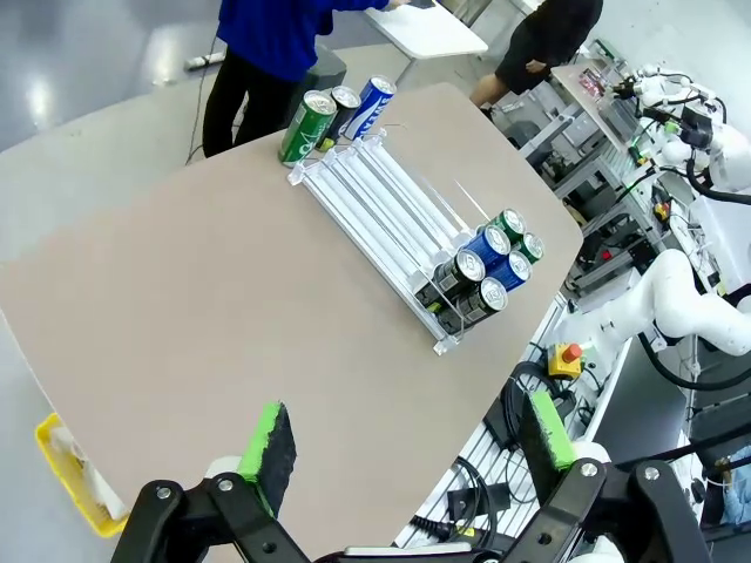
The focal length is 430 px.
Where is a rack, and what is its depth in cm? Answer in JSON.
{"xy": [403, 225], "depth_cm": 74.2}
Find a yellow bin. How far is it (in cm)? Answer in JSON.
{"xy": [66, 466], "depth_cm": 94.1}
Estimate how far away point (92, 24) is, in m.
1.68
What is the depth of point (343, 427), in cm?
53.8
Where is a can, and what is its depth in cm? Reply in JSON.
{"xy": [317, 110], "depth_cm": 58.7}
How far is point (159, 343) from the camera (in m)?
0.47
